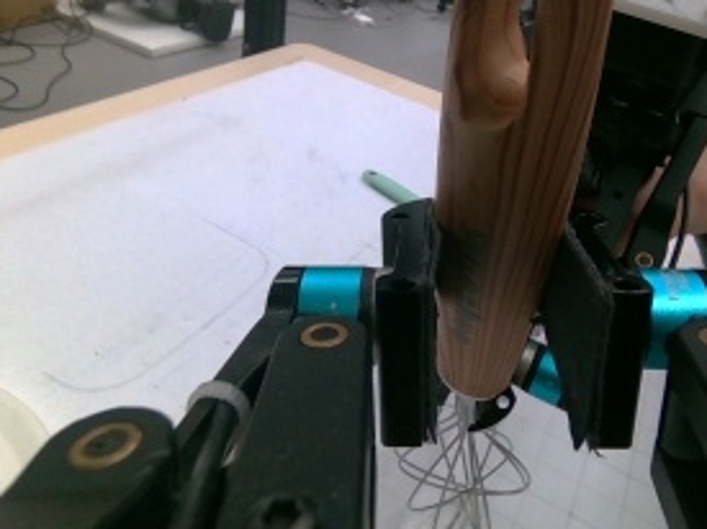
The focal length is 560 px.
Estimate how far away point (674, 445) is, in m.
0.075
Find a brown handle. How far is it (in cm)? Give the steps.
Position in the image: (515, 98)
Edge pixels: (441, 137), (580, 160)
Size in the image = √((580 − 441)² + (160 − 137)²) = 141 px
Actual size ≈ 2.1 cm
Distance from the camera = focal length × actual size ÷ size in the image = 560 × 2.1 ÷ 141 = 8.3 cm
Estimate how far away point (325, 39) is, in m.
2.679
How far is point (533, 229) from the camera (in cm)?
8.8
